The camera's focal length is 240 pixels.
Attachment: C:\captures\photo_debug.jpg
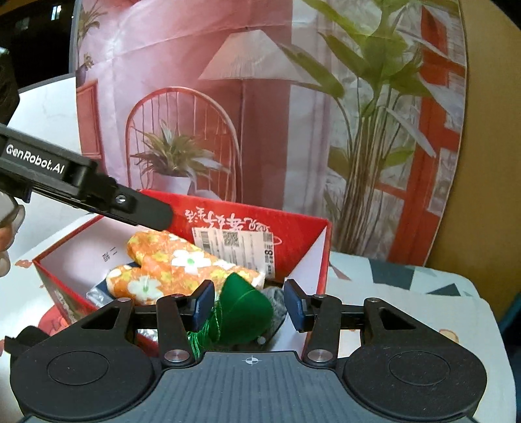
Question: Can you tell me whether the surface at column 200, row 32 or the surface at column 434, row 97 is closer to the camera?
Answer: The closer one is the surface at column 434, row 97.

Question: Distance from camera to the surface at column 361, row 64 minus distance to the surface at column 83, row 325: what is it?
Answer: Close to 31.7 cm.

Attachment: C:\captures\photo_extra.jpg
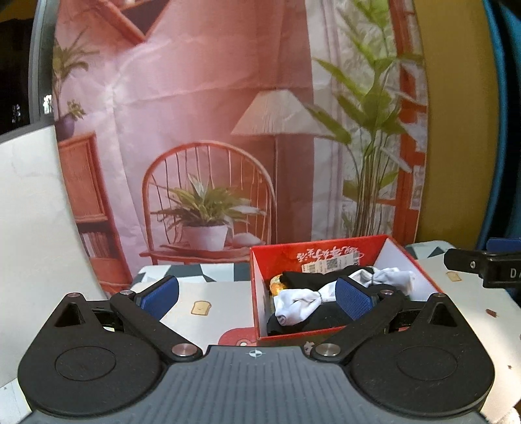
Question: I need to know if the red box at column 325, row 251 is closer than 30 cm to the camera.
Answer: No

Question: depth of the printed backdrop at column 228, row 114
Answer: Its depth is about 60.4 cm.

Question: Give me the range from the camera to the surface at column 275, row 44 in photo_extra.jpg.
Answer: Roughly 52.2 cm.

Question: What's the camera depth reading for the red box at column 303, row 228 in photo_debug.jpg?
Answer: It's 32.1 cm away.

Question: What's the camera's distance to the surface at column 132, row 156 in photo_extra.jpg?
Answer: Somewhere near 64.6 cm.

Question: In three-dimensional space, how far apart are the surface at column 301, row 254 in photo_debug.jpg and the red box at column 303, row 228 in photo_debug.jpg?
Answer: Best guess: 4.2 cm.

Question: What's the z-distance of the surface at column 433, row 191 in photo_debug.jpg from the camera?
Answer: It's roughly 43.0 cm from the lens.

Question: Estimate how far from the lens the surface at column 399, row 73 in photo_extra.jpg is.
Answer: Its depth is about 53.6 cm.

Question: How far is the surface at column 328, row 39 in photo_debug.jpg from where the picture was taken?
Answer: It's 37.5 cm away.

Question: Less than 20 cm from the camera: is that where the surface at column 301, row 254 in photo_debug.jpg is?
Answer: No

